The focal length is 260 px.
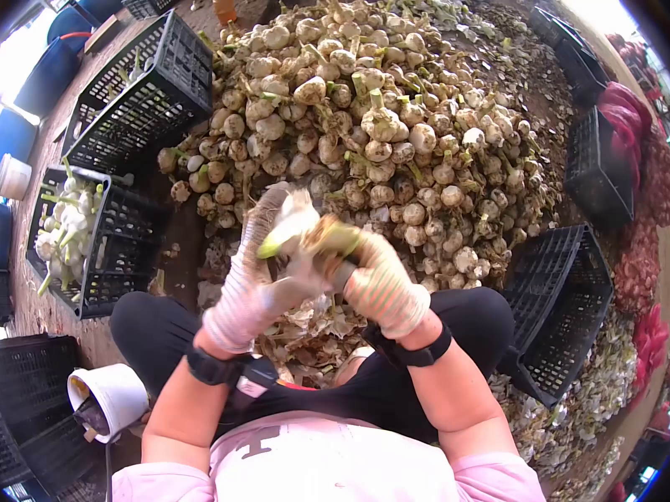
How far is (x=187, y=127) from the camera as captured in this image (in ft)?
1.683

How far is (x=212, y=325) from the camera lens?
21.4cm

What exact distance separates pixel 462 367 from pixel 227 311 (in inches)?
9.82

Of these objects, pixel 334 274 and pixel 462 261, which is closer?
pixel 334 274

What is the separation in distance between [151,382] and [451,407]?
1.360 feet

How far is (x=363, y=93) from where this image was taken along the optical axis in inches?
17.34

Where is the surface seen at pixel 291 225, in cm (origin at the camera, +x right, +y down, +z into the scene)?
(-4.0, -2.4, 24.0)

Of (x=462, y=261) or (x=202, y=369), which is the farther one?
(x=462, y=261)

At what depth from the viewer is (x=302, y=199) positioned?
24.4 cm

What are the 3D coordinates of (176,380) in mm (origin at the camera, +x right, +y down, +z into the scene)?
(-169, 138, 212)

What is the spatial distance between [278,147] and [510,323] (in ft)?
1.823

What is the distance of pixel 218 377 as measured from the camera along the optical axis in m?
0.219

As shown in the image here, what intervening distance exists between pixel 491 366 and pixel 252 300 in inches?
12.91

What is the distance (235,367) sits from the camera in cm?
23.2

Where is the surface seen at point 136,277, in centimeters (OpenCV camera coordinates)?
(-47.6, 5.9, 48.2)

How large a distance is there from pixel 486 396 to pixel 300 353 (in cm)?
46.5

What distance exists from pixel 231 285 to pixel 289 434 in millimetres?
163

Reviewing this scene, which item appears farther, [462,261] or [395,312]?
[462,261]

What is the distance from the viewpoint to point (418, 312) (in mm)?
223

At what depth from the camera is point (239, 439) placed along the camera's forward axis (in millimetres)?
201

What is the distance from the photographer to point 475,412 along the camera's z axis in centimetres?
22.1
